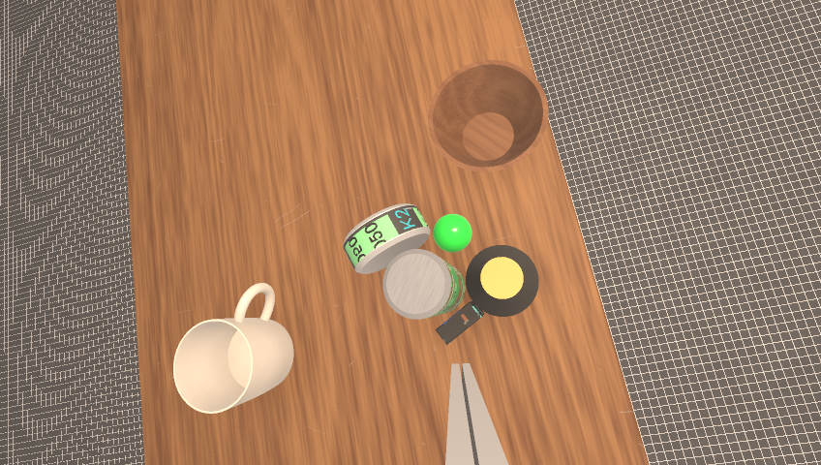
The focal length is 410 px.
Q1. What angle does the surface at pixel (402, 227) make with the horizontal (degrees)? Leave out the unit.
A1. 34

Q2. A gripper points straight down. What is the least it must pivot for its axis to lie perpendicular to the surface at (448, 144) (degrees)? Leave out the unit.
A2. 65

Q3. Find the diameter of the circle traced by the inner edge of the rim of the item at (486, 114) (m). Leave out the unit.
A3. 0.105

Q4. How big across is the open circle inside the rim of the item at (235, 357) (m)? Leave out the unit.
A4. 0.082

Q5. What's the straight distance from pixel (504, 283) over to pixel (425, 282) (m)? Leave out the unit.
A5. 0.058

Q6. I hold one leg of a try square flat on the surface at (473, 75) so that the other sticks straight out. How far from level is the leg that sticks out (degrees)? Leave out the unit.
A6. 23

